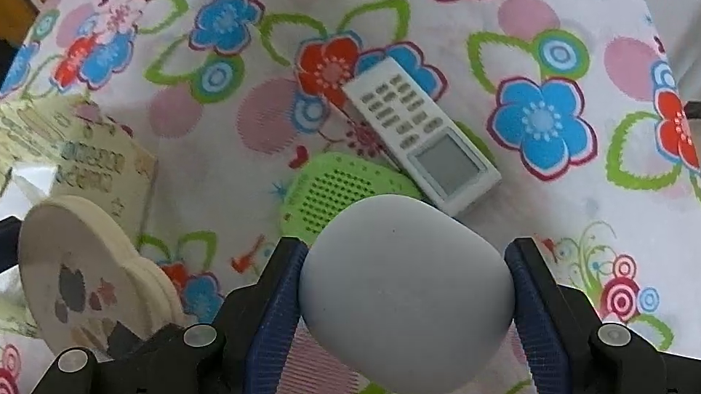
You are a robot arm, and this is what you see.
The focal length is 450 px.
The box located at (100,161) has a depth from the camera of 24.1 centimeters.
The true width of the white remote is 4.5 centimeters.
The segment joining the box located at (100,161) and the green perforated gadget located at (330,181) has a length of 15.6 centimeters.
